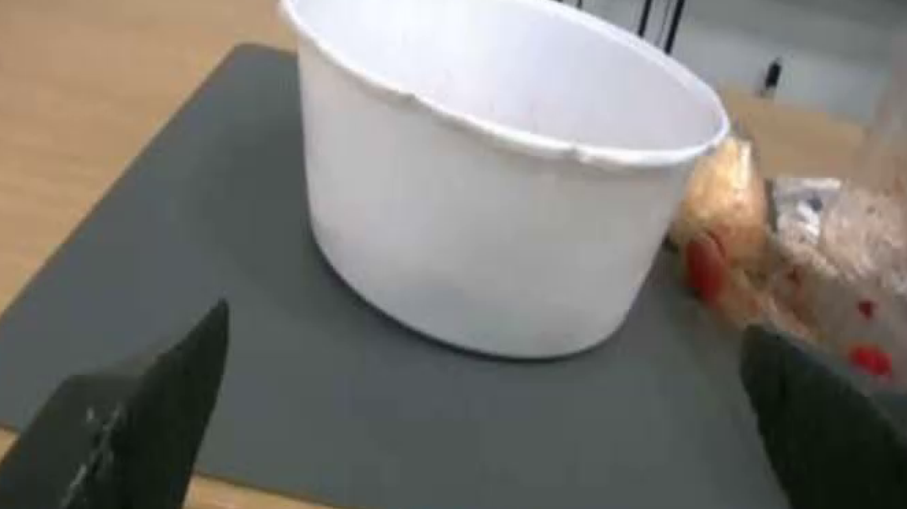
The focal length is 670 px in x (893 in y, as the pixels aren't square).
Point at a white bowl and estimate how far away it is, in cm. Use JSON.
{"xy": [502, 145], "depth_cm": 25.3}
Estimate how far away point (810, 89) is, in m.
3.00
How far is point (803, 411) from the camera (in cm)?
11.0
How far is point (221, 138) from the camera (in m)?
0.42
